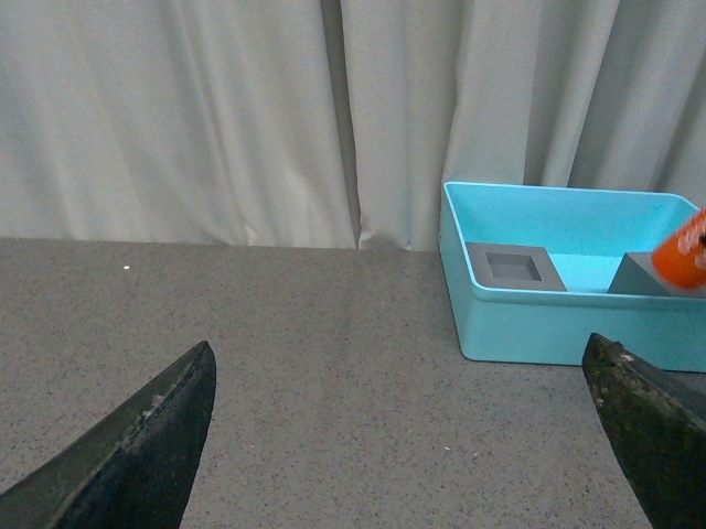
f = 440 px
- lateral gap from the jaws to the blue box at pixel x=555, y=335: 190 mm to the right
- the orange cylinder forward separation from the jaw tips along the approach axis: 235 mm
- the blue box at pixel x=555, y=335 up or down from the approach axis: down
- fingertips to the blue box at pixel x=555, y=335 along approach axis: 263 mm
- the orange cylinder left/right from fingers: 258 mm to the right
